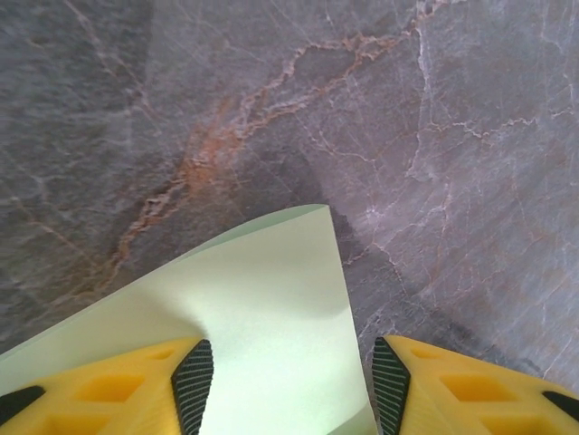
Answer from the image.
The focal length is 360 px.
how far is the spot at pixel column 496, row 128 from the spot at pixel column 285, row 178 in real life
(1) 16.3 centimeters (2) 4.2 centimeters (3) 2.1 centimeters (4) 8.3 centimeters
(4) 8.3 centimeters
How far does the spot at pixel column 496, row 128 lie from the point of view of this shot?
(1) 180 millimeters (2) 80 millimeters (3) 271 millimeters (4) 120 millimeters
(4) 120 millimeters
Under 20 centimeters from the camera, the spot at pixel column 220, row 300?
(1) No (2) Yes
(2) Yes
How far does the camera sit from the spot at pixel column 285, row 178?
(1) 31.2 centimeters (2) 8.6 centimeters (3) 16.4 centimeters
(2) 8.6 centimeters
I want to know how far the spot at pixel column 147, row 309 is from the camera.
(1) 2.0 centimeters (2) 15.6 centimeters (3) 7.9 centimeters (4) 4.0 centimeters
(3) 7.9 centimeters
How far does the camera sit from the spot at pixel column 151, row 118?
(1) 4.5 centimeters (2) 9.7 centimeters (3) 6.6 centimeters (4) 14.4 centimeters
(3) 6.6 centimeters
